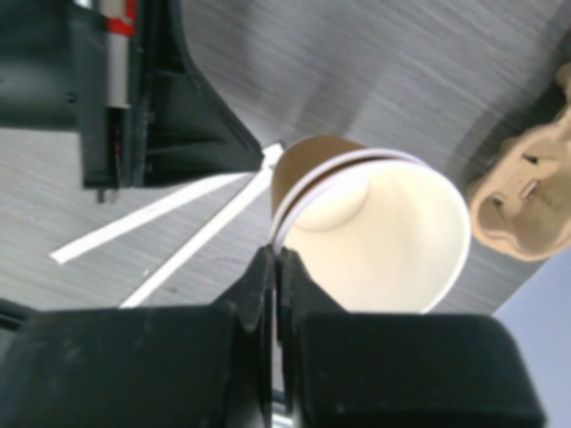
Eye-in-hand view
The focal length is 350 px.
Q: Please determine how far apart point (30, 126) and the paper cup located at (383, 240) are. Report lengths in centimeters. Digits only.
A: 17.6
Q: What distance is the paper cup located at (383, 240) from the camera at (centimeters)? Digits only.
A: 19.7
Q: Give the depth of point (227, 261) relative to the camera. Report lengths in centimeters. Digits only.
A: 34.0
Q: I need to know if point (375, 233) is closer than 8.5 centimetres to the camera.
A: Nope.
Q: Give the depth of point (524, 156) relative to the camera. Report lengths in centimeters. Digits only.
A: 29.4
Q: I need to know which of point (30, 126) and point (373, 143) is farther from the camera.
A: point (373, 143)
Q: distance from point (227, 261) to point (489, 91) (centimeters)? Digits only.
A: 27.0
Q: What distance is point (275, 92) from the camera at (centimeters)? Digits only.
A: 27.2
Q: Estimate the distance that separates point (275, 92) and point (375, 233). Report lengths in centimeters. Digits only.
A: 14.0
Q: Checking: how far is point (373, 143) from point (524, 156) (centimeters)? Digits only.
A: 13.1
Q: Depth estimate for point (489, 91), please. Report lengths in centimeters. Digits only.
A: 27.6
